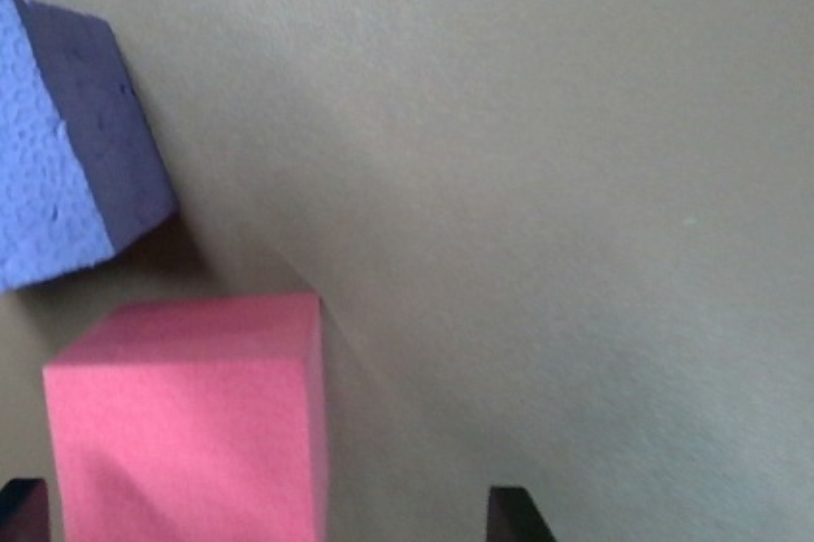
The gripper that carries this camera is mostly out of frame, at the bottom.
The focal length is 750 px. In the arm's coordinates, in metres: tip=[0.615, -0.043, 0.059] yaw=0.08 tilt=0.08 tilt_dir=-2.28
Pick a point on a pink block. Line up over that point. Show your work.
Pink block: pixel (187, 421)
Going straight down, the gripper lands at: (271, 515)
Error right in the picture ~ -0.018 m
Error up in the picture ~ 0.023 m
Picture right, in the arm's axes = (cos(yaw), sin(yaw)) = (cos(0.08), sin(0.08)) = (0.997, 0.080)
Picture up, in the arm's axes = (-sin(yaw), cos(yaw)) = (-0.080, 0.997)
Move = error right * picture right + error up * picture up = -0.018 * (0.997, 0.080) + 0.023 * (-0.080, 0.997) = (-0.020, 0.021) m
Target = tip + move = (0.615, -0.043) + (-0.020, 0.021) = (0.595, -0.022) m
Length of the move = sqrt((-0.020)**2 + 0.021**2) = 0.029 m
Lined up before moving (within 0.02 m)? 0.029 >= 0.02, so no
